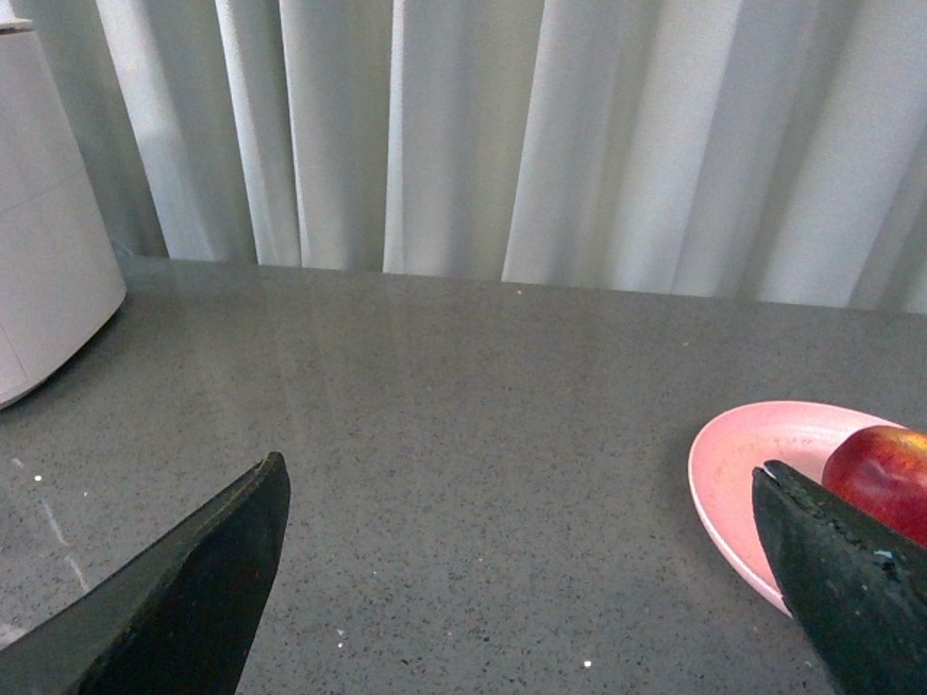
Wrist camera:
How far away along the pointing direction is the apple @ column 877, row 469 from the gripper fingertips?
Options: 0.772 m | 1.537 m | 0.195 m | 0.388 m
0.195 m

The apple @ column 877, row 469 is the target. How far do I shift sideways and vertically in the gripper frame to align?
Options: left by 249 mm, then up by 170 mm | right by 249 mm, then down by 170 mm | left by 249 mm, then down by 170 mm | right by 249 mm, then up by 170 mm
right by 249 mm, then down by 170 mm

